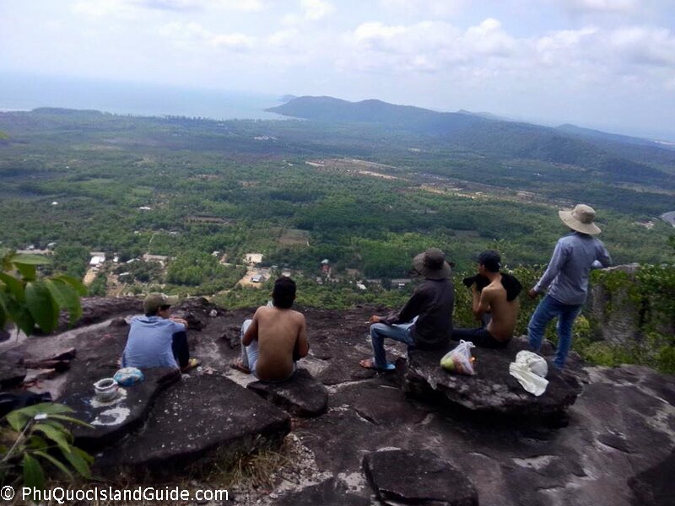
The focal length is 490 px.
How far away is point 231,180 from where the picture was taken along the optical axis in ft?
233

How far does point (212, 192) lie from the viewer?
61.7 m

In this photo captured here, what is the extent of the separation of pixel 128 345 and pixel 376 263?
3261 cm

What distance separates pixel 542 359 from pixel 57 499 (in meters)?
4.17

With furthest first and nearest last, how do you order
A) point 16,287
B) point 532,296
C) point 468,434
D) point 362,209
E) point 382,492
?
point 362,209
point 532,296
point 468,434
point 382,492
point 16,287

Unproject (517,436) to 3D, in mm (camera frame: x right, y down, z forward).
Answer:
(1641, 1671, 4422)

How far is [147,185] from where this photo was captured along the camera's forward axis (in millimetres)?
62375

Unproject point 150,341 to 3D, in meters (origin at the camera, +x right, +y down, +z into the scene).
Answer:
(-1.75, 0.82, 4.54)

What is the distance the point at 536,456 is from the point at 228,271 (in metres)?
30.1

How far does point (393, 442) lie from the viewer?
4188 mm

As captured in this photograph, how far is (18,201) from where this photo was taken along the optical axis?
4703 cm

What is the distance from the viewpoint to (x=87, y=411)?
11.6 feet

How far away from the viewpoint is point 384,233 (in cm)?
4841

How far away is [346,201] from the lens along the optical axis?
2446 inches

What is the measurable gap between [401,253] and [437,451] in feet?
119

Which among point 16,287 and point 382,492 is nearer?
point 16,287

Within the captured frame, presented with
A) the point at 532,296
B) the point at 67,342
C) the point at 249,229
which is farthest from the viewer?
the point at 249,229

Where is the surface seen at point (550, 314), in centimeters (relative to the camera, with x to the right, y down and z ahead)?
(245, 70, 558)

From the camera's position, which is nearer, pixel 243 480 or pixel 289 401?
pixel 243 480

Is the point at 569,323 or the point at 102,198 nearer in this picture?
the point at 569,323

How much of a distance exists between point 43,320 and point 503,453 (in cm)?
378

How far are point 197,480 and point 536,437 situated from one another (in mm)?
2985

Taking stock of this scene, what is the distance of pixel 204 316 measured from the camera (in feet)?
25.4
